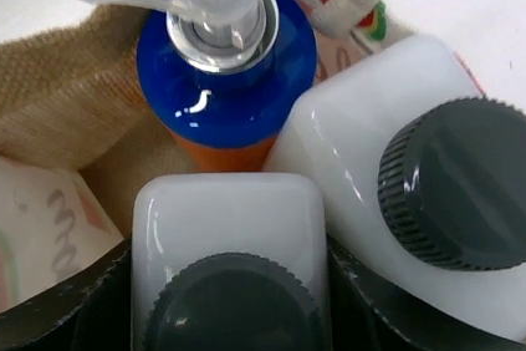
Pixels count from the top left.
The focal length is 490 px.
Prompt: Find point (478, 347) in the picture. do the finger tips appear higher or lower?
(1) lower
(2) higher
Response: (2)

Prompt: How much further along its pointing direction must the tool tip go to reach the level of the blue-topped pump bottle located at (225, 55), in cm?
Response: 1.6 centimetres

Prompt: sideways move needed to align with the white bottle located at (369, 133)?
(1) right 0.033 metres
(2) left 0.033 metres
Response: (1)

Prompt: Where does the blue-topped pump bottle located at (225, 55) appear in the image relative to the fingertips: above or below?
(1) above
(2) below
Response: (1)

